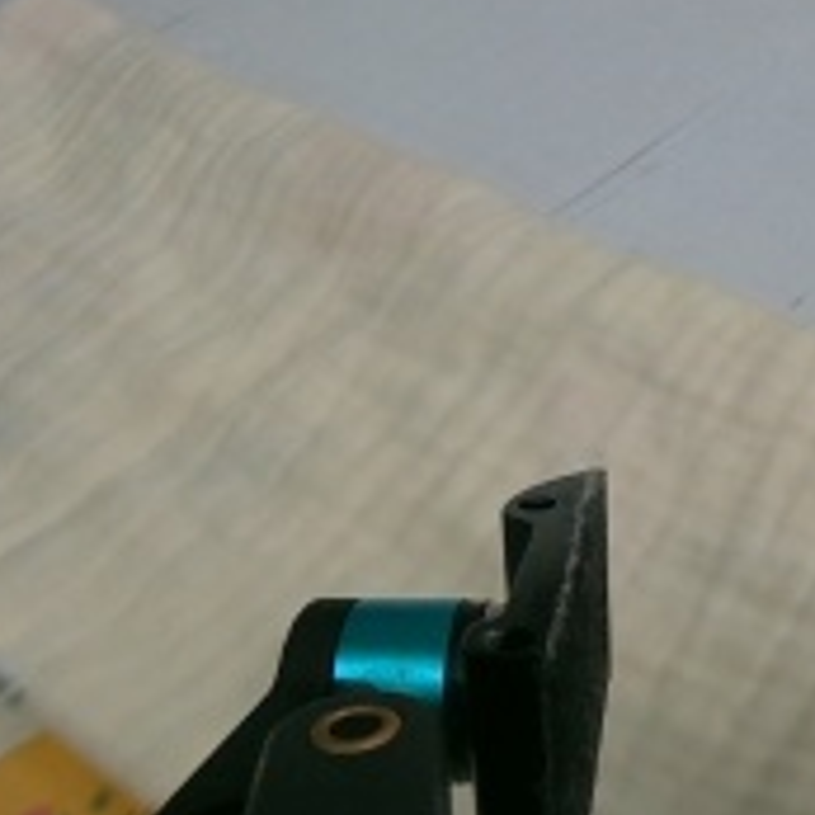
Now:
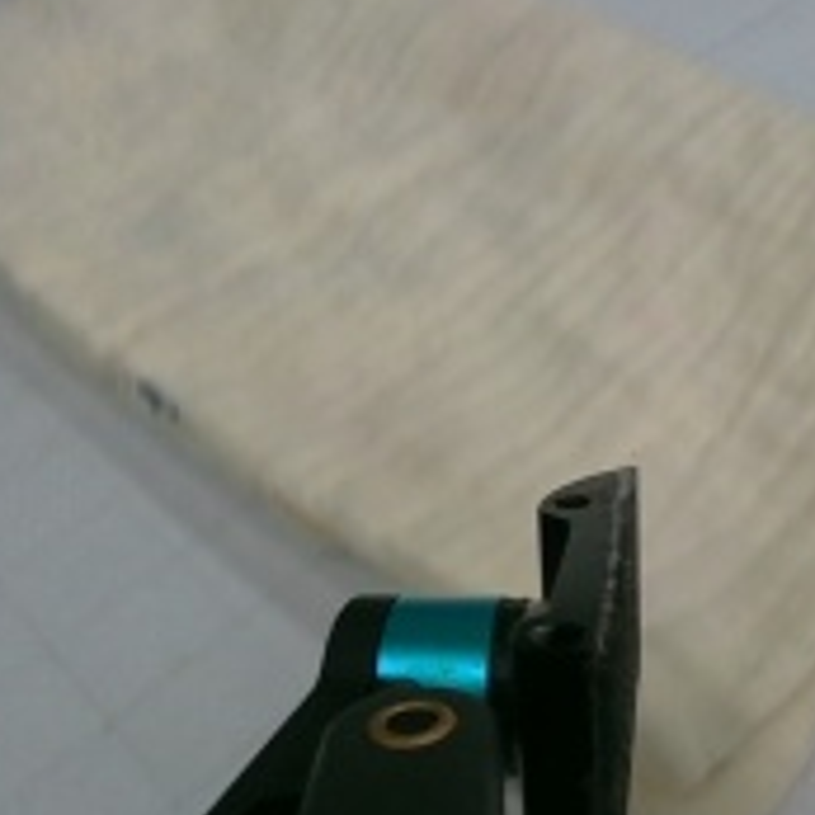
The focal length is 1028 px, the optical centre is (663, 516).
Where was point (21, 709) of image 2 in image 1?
out of view
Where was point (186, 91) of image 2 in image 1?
[12, 247]
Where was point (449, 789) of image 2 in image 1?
on the gripper
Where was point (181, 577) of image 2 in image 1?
out of view
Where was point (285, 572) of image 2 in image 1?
out of view
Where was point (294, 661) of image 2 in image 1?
out of view
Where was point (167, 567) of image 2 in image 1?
out of view
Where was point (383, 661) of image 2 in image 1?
on the gripper
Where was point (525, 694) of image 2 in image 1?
on the gripper
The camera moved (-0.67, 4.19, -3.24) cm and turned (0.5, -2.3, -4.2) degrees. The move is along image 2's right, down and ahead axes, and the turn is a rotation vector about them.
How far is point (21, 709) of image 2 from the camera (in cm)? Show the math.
Match in image 1: out of view, so can't triangulate
Depth by eye ≈ 15.7 cm
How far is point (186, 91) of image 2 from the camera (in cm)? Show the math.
Match in image 1: (12, 247)
Lens distortion: small
With the camera's turn undone = (12, 247) rotated by (-0.5, 2.3, 4.2) degrees = (90, 219)
Disparity in y = 219 - 91 = 128 px
Pixels from centre = 219 - 516 = -297 px
Depth = (focal length * move down - pixels from centre * move ahead) / disparity = (1028 * 4.19 - (-297) * (-3.24)) / 128 = (4307.32 - 962.28) / 128 = 3345.04 / 128 = 26.1 cm
